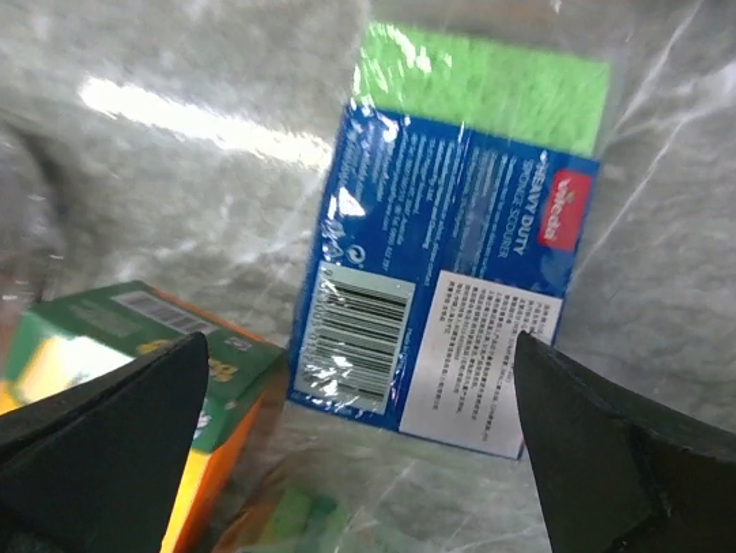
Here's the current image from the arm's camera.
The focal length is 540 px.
the spot at pixel (225, 429) camera distance = 163 mm
the spot at pixel (606, 293) camera distance = 212 mm
the blue-green sponge pack seen at (455, 244) camera distance = 151 mm
the spot at pixel (191, 435) camera distance = 137 mm
the spot at pixel (634, 277) camera distance = 211 mm
the spot at pixel (199, 30) camera distance = 214 mm
the spot at pixel (135, 15) z distance from camera = 215 mm
